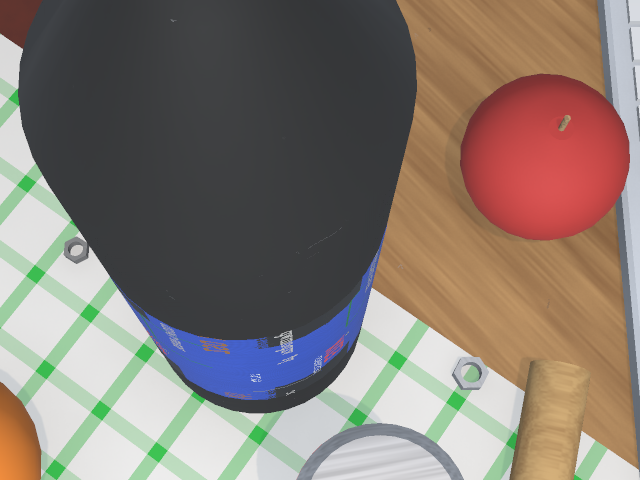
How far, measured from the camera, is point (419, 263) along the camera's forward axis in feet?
1.545

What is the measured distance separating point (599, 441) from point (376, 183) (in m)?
0.261

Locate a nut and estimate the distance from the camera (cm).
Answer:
(72, 244), 46.6 cm

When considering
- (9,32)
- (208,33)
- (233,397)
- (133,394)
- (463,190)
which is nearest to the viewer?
(208,33)

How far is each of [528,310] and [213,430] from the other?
143 mm

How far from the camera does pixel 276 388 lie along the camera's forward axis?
39.1cm

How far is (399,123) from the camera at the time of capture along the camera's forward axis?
0.232m

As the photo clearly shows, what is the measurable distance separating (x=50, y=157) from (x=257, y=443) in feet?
0.800

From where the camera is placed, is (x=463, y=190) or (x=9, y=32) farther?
(x=9, y=32)

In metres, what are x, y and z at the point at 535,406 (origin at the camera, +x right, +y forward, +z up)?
(0.086, 0.430, -0.066)

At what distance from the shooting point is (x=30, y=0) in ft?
4.376

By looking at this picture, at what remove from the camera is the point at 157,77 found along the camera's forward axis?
193 millimetres

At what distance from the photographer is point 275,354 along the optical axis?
32.8 cm

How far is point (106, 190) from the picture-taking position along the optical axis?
0.218m

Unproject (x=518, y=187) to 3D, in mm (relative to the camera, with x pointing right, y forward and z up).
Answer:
(78, 425, 21)

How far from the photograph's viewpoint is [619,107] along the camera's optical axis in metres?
0.478

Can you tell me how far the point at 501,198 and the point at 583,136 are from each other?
0.040 meters

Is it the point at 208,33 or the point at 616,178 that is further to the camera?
the point at 616,178
